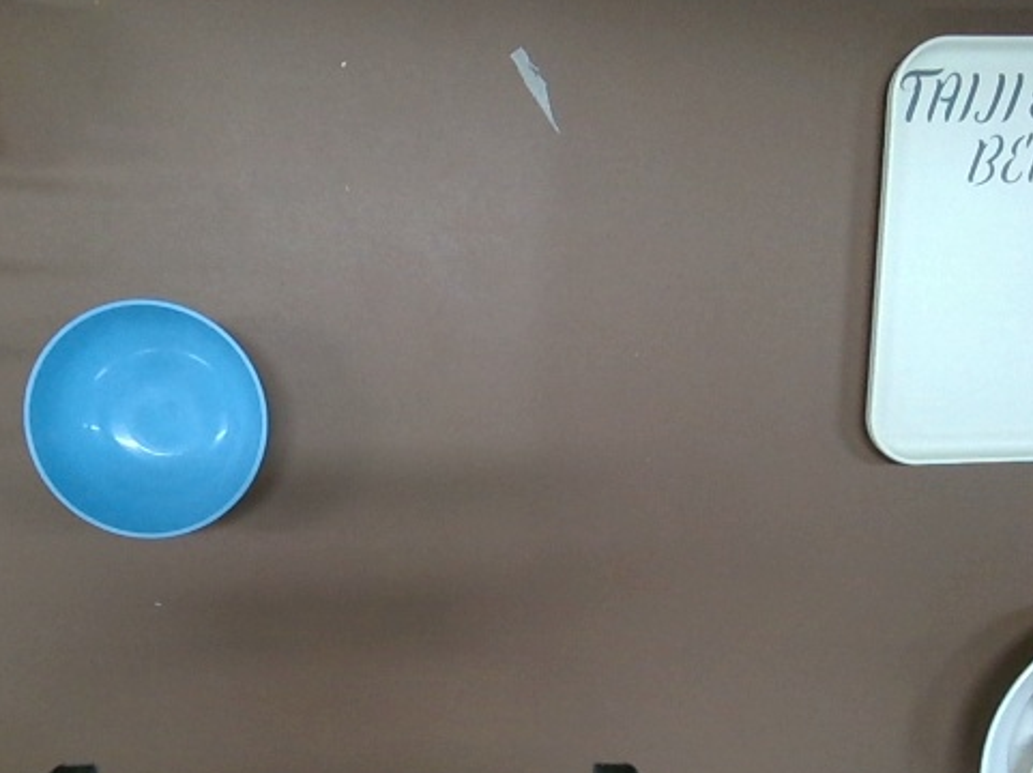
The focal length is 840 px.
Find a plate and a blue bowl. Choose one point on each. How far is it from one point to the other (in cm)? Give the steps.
Plate: at (976, 361), depth ≈ 54.1 cm
Blue bowl: at (144, 404), depth ≈ 50.5 cm
Gap across the image ≈ 53.4 cm
Depth gap = 54.1 − 50.5 = 3.6 cm
Distance = √(gap across the image² + depth gap²) = √(53.4² + 3.6²) = 53.5 cm
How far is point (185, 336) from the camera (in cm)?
48.6
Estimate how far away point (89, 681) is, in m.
0.540
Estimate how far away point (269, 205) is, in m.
0.501
